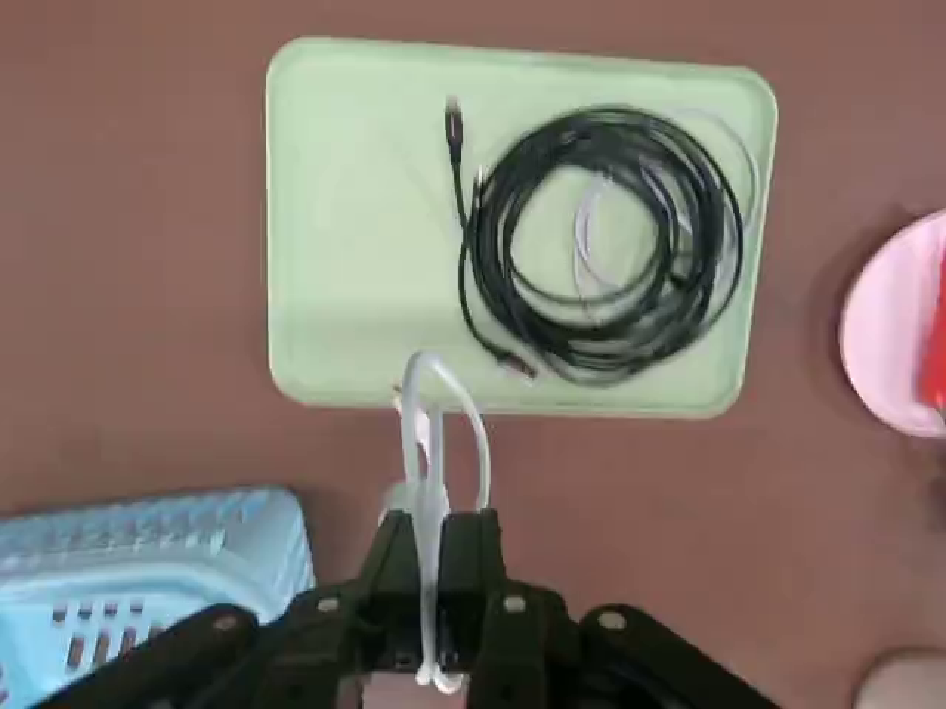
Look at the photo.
Grasp planning: width of the green tray, in centimetres? Round it.
Answer: 27 cm
What's the z-distance of the blue basket from the camera, in centimetres? Round it.
Answer: 29 cm
Measure longest side of the green tray. (Unit: centimetres) Round it.
Answer: 38 cm
